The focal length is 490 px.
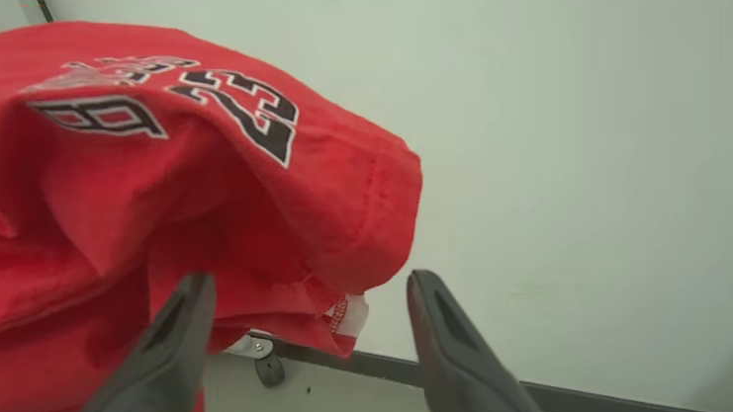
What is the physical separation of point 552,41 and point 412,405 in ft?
1.736

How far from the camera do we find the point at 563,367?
0.626 meters

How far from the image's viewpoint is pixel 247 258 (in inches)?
5.88

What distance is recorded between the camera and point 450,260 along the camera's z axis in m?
0.625

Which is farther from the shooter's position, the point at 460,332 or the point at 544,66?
the point at 544,66

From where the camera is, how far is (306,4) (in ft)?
1.820

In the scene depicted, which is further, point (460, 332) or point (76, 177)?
point (76, 177)

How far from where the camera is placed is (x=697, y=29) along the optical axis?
416 millimetres

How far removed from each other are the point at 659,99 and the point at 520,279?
0.786 feet

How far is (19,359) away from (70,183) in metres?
0.069

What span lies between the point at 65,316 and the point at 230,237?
6.6cm

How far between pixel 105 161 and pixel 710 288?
569mm

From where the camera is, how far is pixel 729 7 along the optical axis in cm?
40.2

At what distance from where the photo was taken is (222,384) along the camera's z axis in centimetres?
85.5

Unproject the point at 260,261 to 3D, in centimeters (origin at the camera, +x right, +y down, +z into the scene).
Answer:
(-3.3, 1.7, 14.9)

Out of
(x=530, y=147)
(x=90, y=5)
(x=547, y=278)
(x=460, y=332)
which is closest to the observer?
(x=460, y=332)

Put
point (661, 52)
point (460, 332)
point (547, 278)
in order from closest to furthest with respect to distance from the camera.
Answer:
point (460, 332) < point (661, 52) < point (547, 278)

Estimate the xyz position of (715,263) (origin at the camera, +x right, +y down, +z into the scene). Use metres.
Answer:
(0.341, 0.057, 0.488)

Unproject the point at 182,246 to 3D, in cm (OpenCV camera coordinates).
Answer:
(-5.6, 1.2, 14.4)

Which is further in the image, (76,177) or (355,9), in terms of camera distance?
(355,9)

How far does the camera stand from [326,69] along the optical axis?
1.906 ft

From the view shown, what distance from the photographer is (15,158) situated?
0.410 feet

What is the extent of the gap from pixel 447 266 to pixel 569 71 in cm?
26.5
